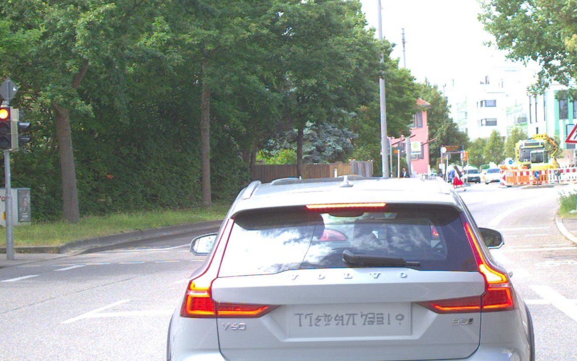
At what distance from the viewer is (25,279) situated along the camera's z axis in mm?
25592

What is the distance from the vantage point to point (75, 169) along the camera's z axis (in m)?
50.1

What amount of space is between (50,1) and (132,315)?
25.5 metres

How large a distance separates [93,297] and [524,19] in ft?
73.1

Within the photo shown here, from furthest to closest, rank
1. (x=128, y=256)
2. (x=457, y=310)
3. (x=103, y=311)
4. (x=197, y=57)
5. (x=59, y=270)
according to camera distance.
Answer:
(x=197, y=57)
(x=128, y=256)
(x=59, y=270)
(x=103, y=311)
(x=457, y=310)

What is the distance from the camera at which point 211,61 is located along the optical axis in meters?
51.2

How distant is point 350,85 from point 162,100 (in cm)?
1063

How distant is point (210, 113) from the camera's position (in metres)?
55.0

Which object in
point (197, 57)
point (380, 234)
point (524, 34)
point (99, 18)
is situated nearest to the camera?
point (380, 234)

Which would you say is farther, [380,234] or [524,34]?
[524,34]

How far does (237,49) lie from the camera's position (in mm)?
51020

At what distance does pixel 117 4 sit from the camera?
3547 cm

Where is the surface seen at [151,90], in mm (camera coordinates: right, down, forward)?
(-4629, -3008, 50064)

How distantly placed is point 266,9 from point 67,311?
31633 millimetres

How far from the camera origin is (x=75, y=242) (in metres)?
34.3

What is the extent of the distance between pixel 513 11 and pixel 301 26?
28.1 ft

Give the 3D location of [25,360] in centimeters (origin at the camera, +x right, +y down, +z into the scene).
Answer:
(-233, 158, 1317)

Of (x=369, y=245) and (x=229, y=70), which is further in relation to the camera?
(x=229, y=70)

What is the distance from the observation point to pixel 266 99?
5962 centimetres

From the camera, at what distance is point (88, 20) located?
36922 mm

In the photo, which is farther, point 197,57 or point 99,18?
point 197,57

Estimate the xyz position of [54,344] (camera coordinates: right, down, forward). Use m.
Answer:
(-2.26, 1.58, 14.39)

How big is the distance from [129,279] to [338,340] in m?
17.7
